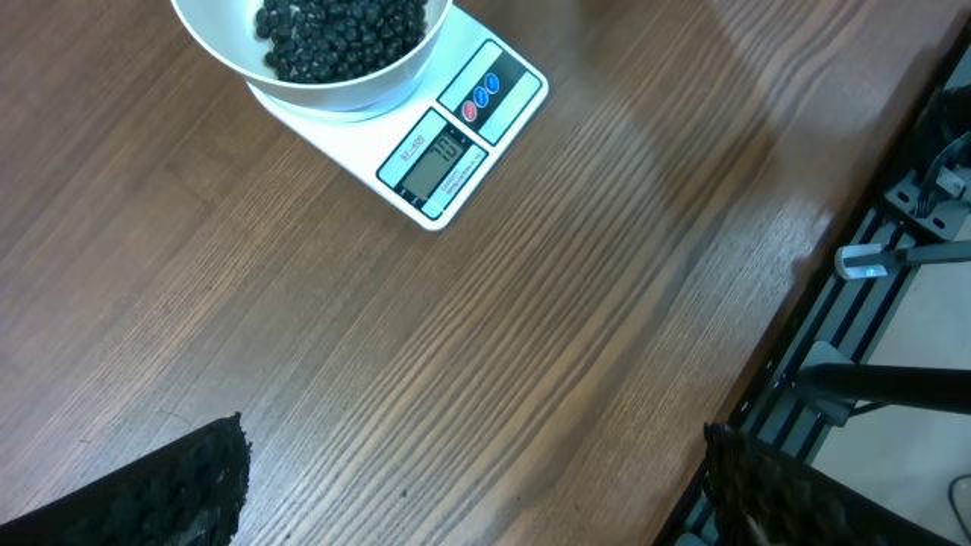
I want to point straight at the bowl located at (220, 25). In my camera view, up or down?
up
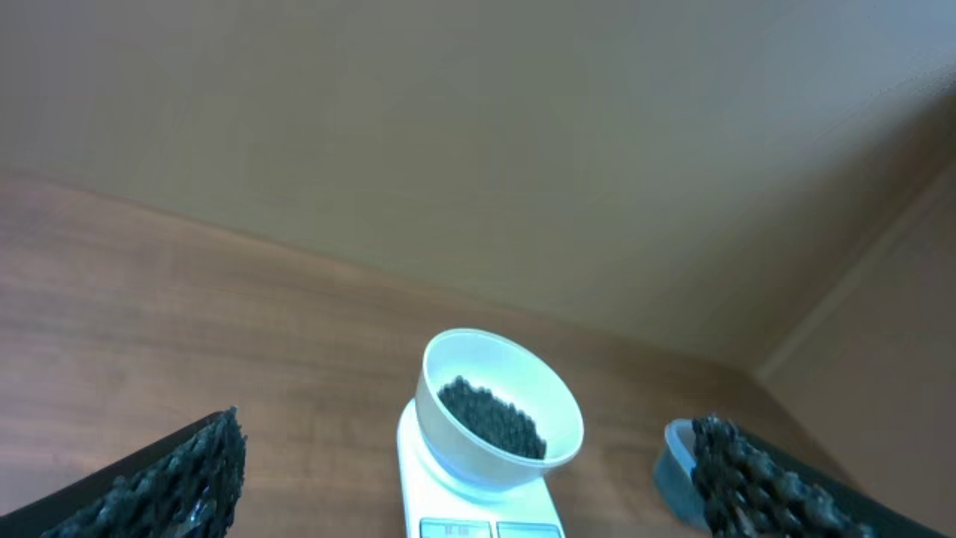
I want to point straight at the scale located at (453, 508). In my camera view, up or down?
down
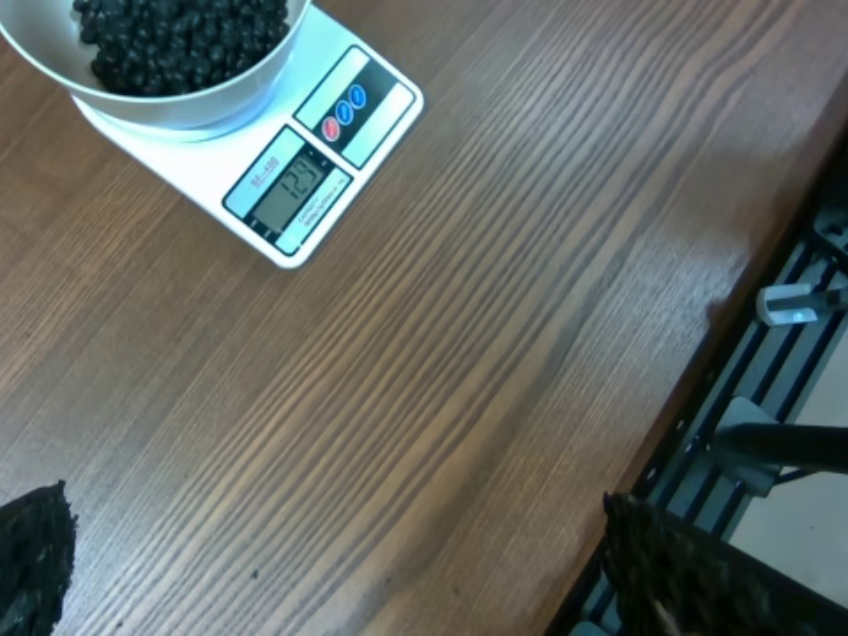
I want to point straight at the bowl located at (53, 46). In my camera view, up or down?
up
